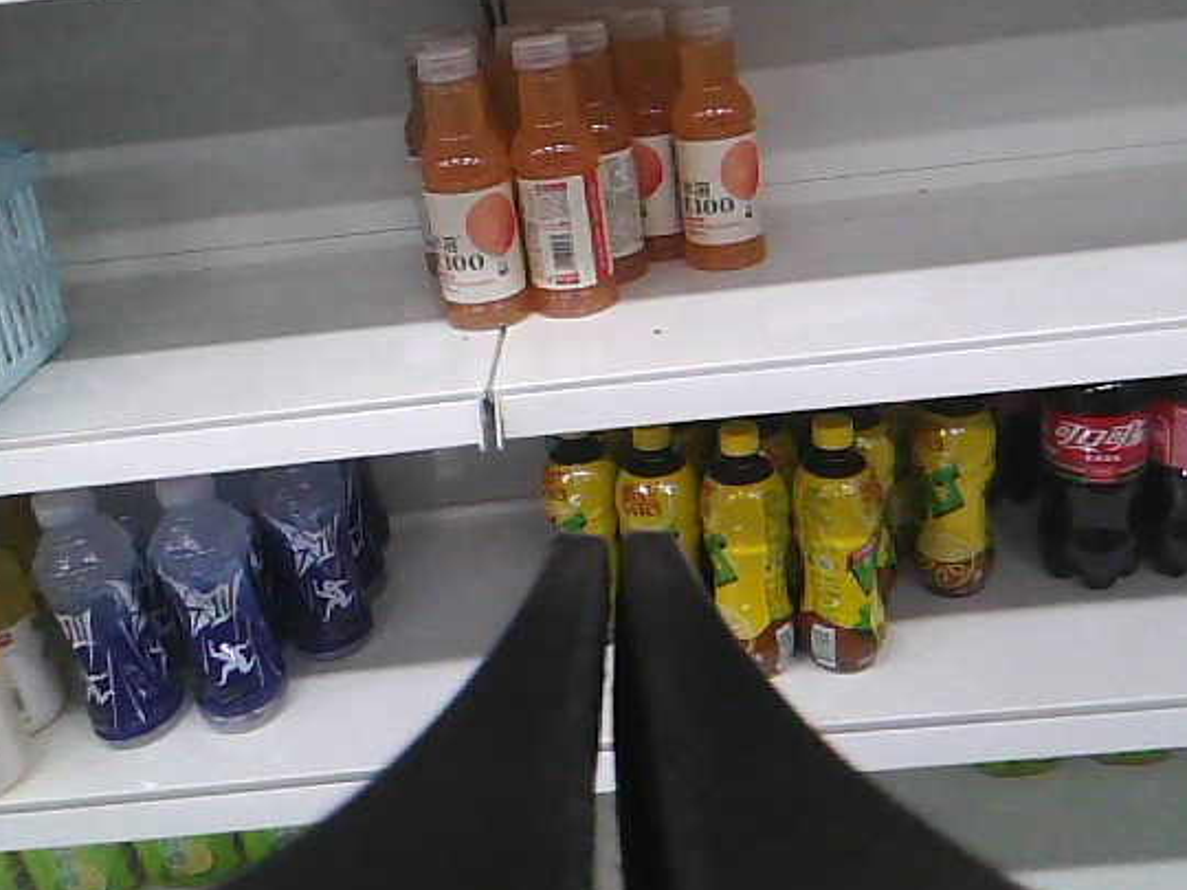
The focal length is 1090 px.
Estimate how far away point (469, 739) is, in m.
0.077
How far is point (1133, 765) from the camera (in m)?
1.043
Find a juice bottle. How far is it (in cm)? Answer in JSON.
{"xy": [715, 117], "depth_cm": 81.4}
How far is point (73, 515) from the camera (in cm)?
81.2
